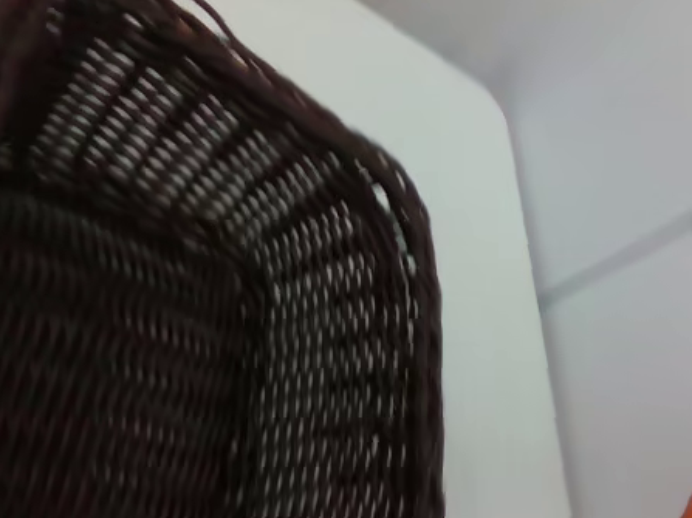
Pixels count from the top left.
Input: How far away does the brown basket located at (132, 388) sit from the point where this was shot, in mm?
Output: About 387 millimeters from the camera.
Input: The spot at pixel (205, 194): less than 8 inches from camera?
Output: no
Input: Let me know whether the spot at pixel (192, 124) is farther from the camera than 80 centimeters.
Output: no
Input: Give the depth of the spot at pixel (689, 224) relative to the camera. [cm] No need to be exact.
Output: Its depth is about 60 centimeters.
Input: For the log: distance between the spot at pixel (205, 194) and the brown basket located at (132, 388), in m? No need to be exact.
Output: About 0.10 meters.
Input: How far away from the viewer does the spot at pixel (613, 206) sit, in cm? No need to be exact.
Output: 66 centimeters, roughly.
